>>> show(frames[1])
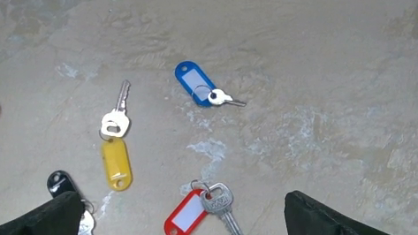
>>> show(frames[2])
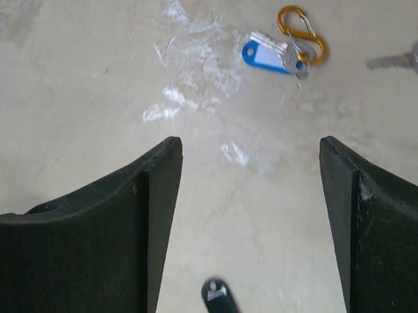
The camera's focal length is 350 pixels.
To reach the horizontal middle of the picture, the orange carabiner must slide left.
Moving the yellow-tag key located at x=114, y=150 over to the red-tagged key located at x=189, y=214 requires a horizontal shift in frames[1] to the right.
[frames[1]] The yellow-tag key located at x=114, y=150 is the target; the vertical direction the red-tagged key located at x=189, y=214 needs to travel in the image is up.
